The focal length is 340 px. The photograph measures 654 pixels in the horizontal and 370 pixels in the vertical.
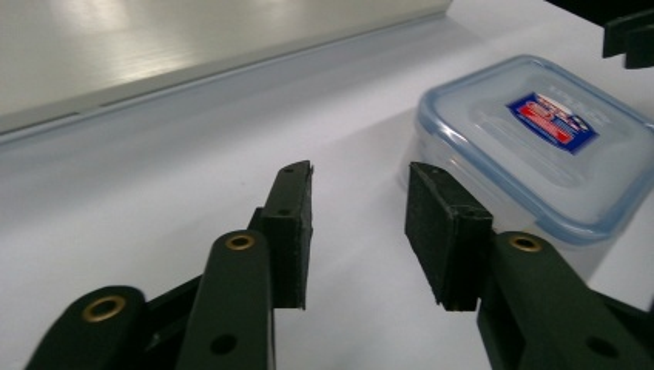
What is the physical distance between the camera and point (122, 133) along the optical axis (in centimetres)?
17.2

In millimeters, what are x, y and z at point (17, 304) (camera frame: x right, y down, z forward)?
(-109, 42, 117)

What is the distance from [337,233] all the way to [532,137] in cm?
9.8

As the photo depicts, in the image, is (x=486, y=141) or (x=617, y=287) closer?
(x=486, y=141)

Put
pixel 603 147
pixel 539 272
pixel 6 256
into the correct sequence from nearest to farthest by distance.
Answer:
pixel 539 272 → pixel 6 256 → pixel 603 147

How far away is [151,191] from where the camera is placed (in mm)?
155

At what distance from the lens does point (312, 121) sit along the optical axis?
0.679ft

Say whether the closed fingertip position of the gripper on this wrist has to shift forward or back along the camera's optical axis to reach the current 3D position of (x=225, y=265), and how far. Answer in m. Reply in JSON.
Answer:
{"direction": "back", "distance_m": 0.046}

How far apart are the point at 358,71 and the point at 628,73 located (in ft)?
0.93

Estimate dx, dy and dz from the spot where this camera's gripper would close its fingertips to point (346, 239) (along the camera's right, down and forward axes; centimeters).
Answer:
(-0.1, 2.4, 4.9)

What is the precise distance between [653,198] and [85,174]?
330mm

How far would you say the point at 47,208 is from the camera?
0.460 ft

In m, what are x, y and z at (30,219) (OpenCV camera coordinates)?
(-0.122, 0.014, 0.136)

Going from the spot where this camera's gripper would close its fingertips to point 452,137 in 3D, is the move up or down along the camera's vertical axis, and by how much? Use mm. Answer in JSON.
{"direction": "up", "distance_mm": 22}

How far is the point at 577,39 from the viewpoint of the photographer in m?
0.36

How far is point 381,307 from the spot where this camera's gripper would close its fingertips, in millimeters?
61

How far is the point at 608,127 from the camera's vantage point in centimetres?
16.9

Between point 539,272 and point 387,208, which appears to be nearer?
point 539,272

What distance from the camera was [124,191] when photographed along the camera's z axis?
0.15 metres

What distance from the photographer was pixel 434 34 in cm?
31.3

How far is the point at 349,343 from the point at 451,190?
78mm

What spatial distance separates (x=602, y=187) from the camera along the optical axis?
138mm

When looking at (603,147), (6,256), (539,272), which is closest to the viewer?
(539,272)

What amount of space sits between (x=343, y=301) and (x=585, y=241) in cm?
9.4

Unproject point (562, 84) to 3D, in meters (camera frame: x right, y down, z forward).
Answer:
(0.132, -0.057, 0.186)

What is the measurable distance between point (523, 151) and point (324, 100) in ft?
0.41
